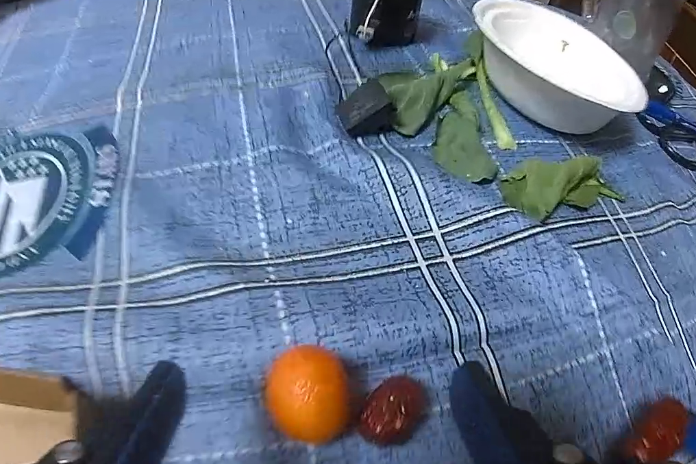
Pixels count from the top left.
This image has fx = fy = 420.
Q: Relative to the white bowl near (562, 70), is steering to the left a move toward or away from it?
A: Away from
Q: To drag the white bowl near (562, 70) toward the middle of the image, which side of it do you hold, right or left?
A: Left
